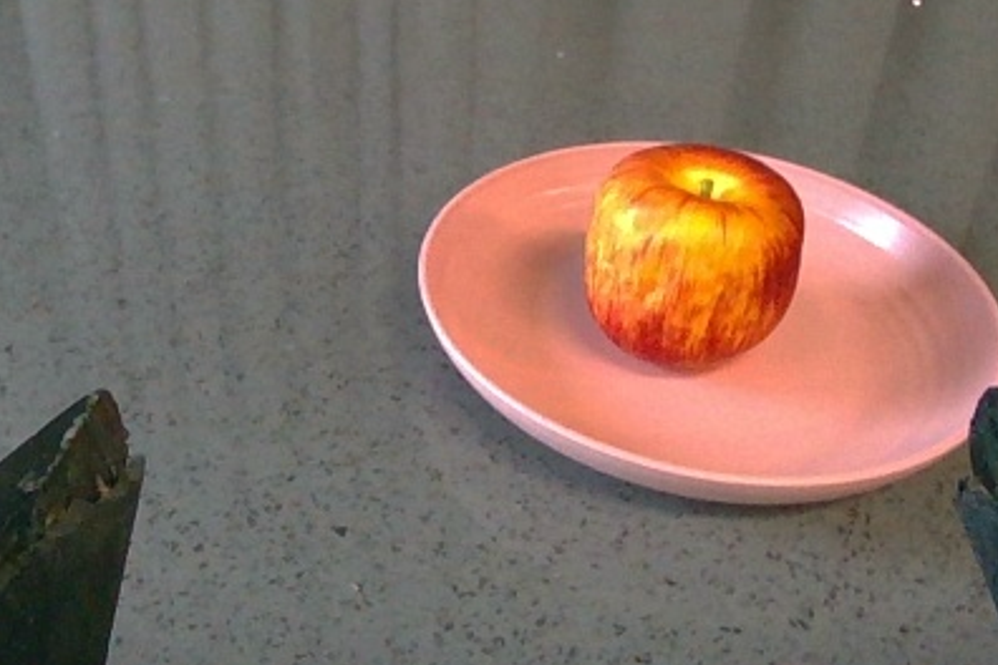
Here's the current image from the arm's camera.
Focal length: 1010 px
Q: State the distance between the gripper fingertips and the apple @ column 694, row 250. (in mm) Digits only.
A: 208
Q: State the distance between the gripper fingertips and the plate @ column 895, row 381. (in mm) Digits only.
A: 272
